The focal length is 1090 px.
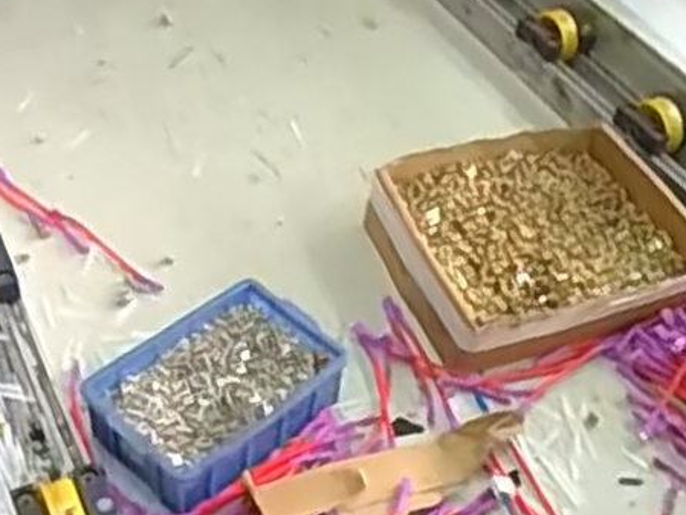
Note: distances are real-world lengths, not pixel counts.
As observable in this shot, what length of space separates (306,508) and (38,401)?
7.05 inches

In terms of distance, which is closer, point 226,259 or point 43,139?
point 226,259

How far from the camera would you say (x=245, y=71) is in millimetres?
1007

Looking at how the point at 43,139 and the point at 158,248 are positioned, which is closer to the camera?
the point at 158,248

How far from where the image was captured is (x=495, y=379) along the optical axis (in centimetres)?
75.2

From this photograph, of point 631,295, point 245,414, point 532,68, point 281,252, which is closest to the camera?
point 245,414

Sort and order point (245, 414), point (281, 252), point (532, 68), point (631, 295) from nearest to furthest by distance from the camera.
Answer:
1. point (245, 414)
2. point (631, 295)
3. point (281, 252)
4. point (532, 68)

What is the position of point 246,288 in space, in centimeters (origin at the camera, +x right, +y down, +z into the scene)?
(-6.5, 2.1, 73.1)

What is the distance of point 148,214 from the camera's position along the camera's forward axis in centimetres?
86.2

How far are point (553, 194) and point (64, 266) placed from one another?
15.02 inches

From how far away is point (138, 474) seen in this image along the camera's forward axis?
2.194ft

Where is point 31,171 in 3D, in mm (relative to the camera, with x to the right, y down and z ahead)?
(-255, -70, 890)

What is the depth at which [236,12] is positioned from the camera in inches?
42.15

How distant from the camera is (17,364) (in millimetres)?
696

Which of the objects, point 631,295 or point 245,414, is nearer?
point 245,414

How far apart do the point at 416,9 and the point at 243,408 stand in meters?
0.55

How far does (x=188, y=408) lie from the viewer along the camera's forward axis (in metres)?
0.68

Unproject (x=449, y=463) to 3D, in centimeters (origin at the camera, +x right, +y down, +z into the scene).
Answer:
(6.8, 13.1, 69.2)

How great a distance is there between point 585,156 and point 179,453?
430 millimetres

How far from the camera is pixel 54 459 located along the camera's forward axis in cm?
64.3

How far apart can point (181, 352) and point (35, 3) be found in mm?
512

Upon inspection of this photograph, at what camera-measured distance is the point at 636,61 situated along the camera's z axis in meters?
0.97

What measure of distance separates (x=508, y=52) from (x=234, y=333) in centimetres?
44.4
